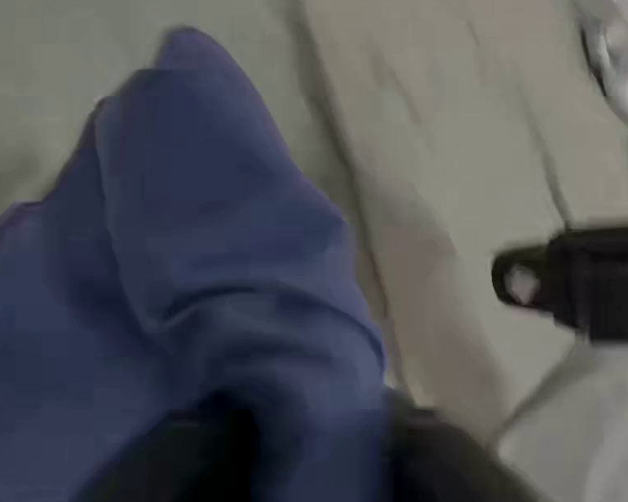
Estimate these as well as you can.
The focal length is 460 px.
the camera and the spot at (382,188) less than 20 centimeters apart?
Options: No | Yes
No
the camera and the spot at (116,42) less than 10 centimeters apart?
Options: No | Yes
No
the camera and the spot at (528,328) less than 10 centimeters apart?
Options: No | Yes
No
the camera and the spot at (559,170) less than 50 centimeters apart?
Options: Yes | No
Yes
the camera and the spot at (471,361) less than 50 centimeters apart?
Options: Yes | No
Yes
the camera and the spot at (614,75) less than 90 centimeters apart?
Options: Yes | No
Yes
